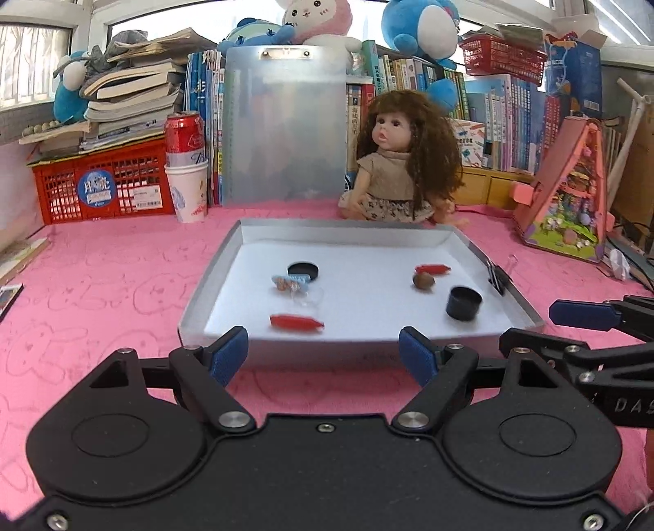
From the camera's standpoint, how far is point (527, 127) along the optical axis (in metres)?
0.558

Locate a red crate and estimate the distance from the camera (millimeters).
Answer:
[102,184], 470 millimeters

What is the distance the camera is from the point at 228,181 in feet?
1.684

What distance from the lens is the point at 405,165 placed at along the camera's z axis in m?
0.460

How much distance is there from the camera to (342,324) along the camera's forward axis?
26.3 cm

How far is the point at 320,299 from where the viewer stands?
29.5 centimetres

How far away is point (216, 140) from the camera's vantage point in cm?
49.3

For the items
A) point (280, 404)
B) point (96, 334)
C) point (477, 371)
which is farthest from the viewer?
point (96, 334)

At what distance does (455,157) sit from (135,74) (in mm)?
562

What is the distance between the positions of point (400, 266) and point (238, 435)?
32.5cm

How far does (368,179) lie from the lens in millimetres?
473

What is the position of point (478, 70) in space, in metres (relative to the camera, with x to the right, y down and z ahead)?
(0.364, -0.447, 0.559)

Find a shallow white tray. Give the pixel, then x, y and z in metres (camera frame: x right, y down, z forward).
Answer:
[327,230], at (0.002, -0.035, 0.401)

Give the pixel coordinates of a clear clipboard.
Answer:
(285, 122)

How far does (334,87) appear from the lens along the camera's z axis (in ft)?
1.598

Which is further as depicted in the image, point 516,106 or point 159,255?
point 516,106

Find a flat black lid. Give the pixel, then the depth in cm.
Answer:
(302, 270), 32.9 cm

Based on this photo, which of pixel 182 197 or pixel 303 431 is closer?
pixel 303 431

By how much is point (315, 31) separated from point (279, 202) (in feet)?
1.221

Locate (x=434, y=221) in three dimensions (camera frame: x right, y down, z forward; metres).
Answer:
(0.188, -0.061, 0.502)

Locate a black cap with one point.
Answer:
[464, 303]

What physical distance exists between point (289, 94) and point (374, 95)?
15.3cm

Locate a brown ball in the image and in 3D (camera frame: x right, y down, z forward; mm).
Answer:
(423,281), at (103, 25, 309)
